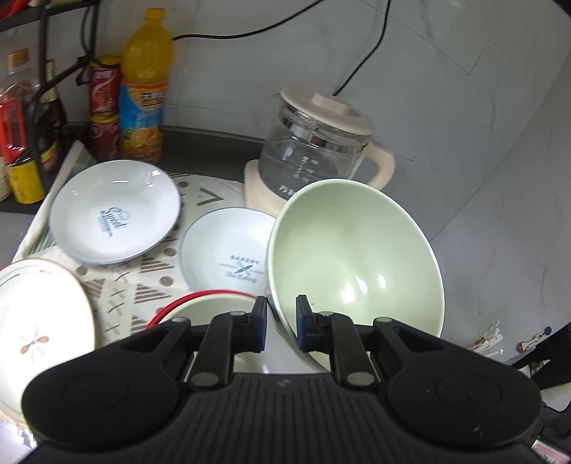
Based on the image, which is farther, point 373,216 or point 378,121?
point 378,121

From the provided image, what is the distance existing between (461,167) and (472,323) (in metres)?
0.55

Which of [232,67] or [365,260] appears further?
[232,67]

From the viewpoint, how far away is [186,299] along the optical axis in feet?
0.75

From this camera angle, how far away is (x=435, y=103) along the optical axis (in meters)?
0.49

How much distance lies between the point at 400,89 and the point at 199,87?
407mm

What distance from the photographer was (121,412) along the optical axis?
1.59 inches

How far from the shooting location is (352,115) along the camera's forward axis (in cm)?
36.3

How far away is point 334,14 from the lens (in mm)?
327

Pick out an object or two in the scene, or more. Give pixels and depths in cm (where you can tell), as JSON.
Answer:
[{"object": "pale green bowl", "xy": [357, 257], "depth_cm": 23.2}, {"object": "orange juice bottle", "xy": [145, 93], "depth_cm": 31.3}, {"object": "small brown motif", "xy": [41, 339]}, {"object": "patterned cloth", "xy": [143, 286], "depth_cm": 29.5}, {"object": "glass kettle", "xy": [314, 150]}]

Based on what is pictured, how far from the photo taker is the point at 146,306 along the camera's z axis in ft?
0.92

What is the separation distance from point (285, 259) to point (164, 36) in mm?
358

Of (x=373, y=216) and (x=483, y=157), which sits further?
(x=483, y=157)

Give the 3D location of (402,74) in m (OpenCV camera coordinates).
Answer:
(0.245, -0.336, 0.431)

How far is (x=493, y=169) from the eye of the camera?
27.12 inches

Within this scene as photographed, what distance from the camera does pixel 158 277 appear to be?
1.022ft

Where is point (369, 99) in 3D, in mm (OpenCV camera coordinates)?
(179, -287, 478)

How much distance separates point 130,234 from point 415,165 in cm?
68.6
